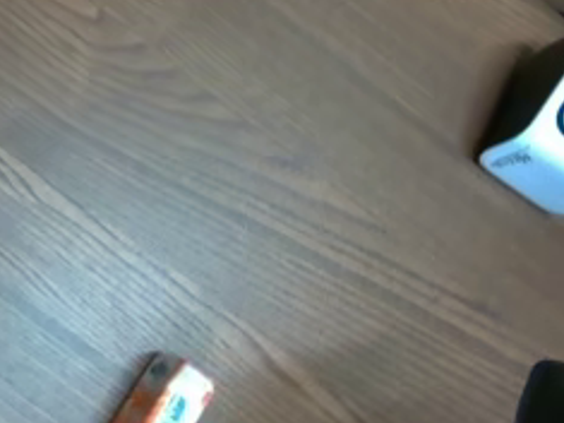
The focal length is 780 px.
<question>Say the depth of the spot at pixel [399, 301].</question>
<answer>It's about 616 mm away.</answer>
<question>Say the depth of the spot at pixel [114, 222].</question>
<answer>It's about 521 mm away.</answer>
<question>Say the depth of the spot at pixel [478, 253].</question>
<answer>It's about 653 mm away.</answer>
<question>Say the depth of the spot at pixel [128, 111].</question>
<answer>It's about 533 mm away.</answer>
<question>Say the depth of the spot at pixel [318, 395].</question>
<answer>It's about 577 mm away.</answer>
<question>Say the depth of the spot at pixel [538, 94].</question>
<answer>It's about 632 mm away.</answer>
